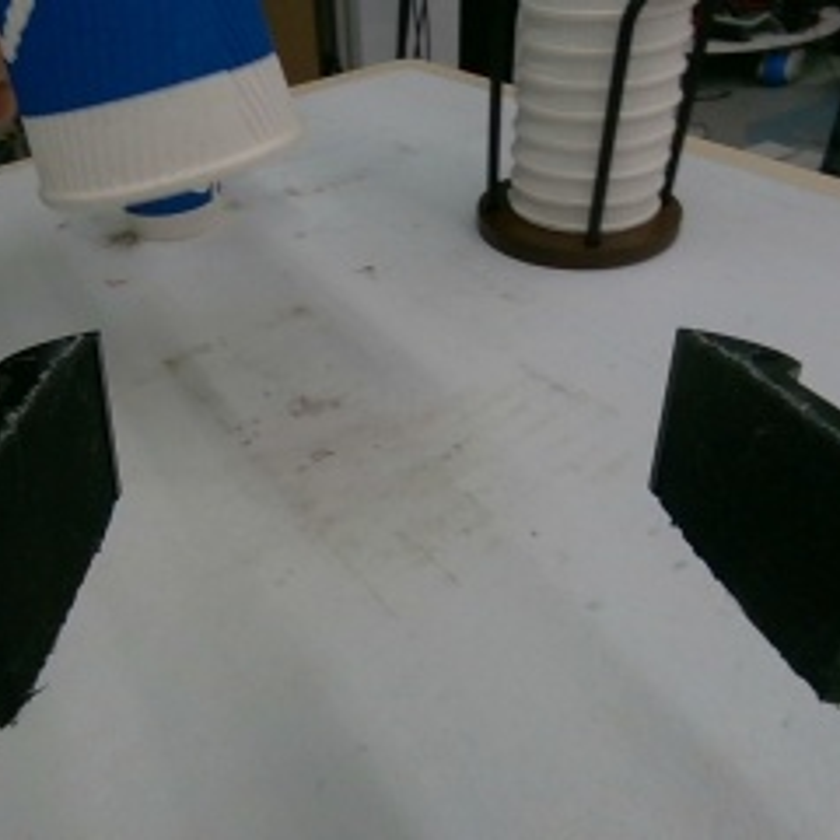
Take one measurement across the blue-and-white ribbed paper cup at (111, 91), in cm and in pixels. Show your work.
True span ~ 6.6 cm
Edge pixels: (22, 111), (275, 55)
Span in the image = sqrt((275 - 22)**2 + (111 - 55)**2) = 259 px
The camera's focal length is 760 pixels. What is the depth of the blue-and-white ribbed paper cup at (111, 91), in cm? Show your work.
Depth = focal length * true span / span in the image = 760 * 6.6 / 259 = 19.4 cm
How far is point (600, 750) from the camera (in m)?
0.191
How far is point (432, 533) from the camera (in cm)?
25.2
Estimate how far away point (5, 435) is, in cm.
8.0
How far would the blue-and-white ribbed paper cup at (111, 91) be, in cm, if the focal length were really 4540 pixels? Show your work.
Depth = focal length * true span / span in the image = 4540 * 6.6 / 259 = 115.7 cm
